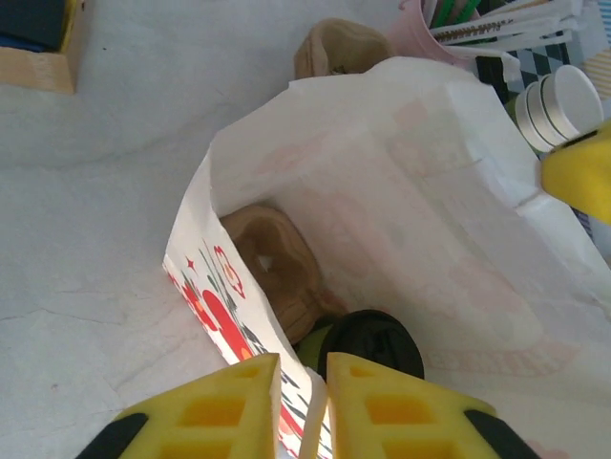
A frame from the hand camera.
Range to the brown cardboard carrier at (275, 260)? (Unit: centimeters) ~36.1 centimeters.
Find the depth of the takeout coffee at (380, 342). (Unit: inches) ~10.7 inches.
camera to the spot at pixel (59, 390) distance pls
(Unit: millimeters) ~286 millimeters.
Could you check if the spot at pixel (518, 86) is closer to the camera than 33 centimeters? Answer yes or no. No.
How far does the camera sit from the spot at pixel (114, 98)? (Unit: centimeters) ~34.6 centimeters.
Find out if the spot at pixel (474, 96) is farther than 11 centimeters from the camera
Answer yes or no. Yes.
